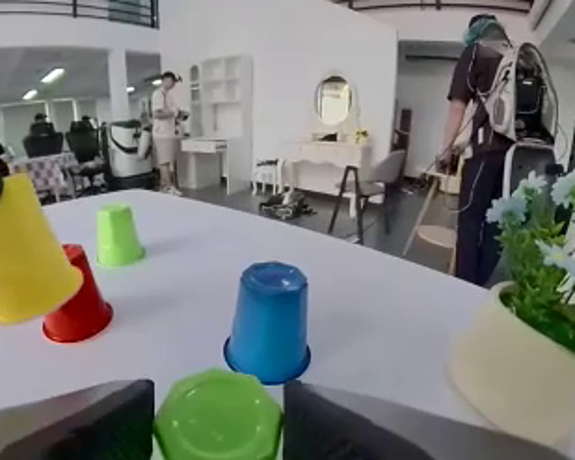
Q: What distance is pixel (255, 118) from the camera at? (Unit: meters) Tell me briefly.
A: 4.12 m.
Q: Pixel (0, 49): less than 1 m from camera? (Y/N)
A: N
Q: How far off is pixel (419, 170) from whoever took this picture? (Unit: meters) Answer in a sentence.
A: It's roughly 5.52 m from the lens.
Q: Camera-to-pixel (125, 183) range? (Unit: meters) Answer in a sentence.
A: It's roughly 3.99 m from the lens.
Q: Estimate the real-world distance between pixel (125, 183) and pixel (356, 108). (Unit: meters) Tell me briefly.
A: Estimated: 3.56 m.
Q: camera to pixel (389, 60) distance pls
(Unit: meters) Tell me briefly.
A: Depth: 3.17 m.
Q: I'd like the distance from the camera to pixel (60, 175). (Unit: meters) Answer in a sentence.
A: The camera is 2.31 m from pixel (60, 175).
